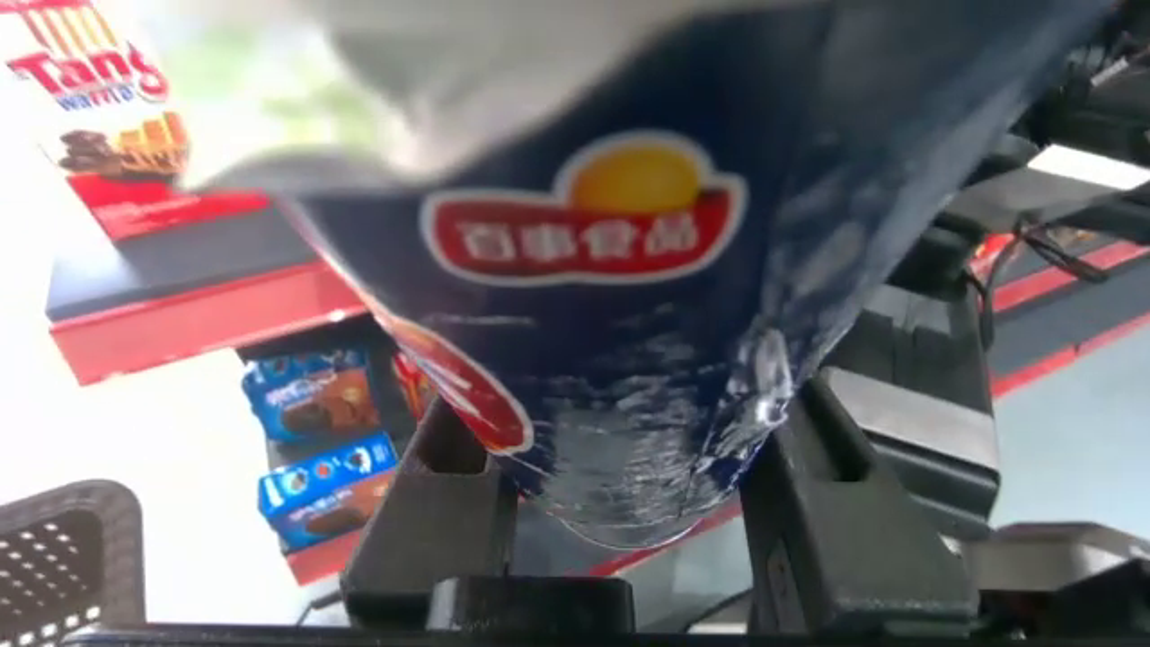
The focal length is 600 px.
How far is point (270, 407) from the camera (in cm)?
62.5
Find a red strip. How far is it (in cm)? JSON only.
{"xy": [150, 333], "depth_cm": 34.8}
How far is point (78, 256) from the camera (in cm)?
35.4
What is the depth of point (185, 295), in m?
0.351
